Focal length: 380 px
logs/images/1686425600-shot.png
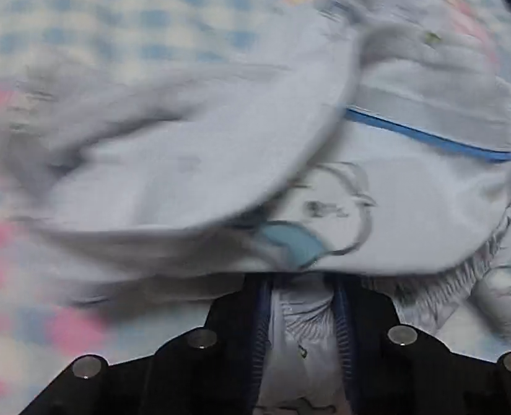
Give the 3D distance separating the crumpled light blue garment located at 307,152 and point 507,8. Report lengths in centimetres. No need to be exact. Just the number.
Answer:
39
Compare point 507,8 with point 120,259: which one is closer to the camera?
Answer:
point 120,259
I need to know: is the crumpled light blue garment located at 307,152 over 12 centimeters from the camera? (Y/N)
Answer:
N
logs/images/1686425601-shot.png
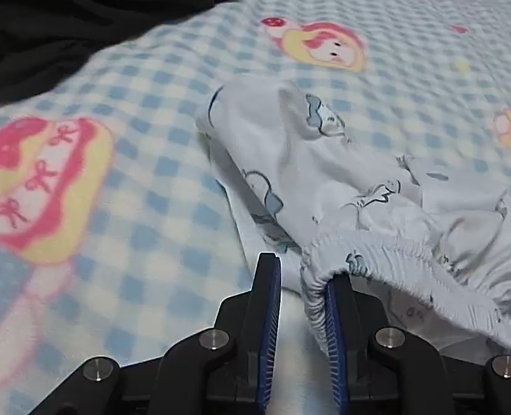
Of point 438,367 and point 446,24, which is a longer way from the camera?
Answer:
point 446,24
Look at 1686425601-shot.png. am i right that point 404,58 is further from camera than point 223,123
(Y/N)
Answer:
Y
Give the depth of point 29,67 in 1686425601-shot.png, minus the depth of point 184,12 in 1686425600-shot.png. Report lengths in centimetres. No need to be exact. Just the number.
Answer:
7
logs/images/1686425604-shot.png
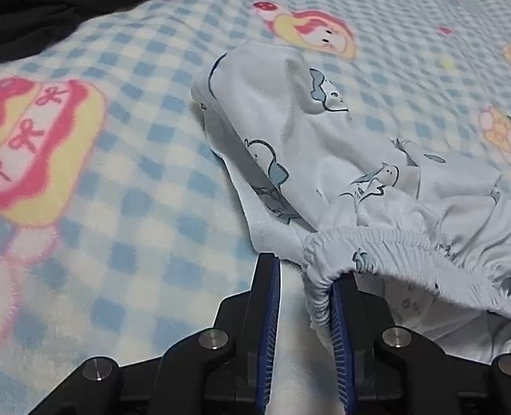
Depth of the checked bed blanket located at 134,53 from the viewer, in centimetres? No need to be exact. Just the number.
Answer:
25
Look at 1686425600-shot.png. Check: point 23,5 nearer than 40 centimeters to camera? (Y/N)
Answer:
Y
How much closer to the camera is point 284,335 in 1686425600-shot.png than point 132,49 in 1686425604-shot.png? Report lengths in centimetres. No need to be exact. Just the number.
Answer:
16
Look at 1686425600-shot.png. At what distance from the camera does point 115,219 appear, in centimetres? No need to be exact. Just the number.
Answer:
9
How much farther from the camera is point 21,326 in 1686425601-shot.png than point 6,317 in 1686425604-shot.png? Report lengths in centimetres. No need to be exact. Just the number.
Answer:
2
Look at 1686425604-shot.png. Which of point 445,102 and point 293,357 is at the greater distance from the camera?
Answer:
point 445,102
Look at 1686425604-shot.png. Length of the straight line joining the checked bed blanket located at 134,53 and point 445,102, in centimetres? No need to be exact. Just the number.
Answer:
30
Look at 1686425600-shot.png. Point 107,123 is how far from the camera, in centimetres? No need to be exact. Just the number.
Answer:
11
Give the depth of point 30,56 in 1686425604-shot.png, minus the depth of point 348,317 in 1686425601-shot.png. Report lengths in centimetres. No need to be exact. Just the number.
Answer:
15
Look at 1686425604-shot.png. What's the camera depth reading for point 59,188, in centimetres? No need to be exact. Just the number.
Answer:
17
